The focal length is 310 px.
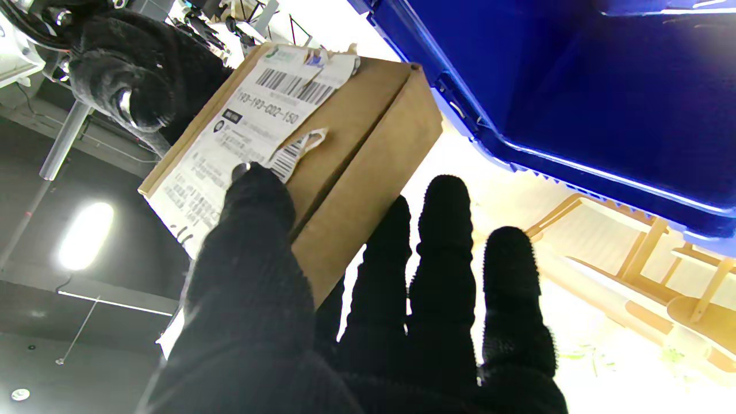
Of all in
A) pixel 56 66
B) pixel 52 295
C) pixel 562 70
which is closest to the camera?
pixel 56 66

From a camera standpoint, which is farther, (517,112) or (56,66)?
(517,112)

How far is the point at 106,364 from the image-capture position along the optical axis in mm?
2845

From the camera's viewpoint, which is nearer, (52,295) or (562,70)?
(562,70)

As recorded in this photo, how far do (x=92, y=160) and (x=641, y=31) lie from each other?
4.605 metres

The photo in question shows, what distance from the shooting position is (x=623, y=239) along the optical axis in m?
0.560

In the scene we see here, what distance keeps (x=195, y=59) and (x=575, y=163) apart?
0.907ft

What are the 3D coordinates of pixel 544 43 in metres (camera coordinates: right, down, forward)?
(0.151, -0.145, 0.257)

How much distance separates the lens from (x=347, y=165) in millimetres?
97

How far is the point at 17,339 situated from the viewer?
2.451 metres

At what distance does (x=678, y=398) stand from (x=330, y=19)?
874mm

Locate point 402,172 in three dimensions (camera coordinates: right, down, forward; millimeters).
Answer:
(15, -18, 118)

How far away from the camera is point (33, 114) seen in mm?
3199

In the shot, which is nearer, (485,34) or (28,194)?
(485,34)

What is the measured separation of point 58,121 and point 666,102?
4819 mm

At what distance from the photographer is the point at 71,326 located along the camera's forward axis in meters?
2.708

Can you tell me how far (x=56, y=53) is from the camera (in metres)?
0.180

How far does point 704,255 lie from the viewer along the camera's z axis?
1.605ft

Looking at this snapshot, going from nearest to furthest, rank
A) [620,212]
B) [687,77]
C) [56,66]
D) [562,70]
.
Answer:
[56,66], [687,77], [562,70], [620,212]

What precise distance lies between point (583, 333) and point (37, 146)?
4.524 m

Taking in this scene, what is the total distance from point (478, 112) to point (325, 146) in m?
0.205

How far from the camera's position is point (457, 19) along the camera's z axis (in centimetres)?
21.2

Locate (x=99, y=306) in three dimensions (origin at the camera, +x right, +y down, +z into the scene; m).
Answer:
(-2.345, 0.775, 2.781)
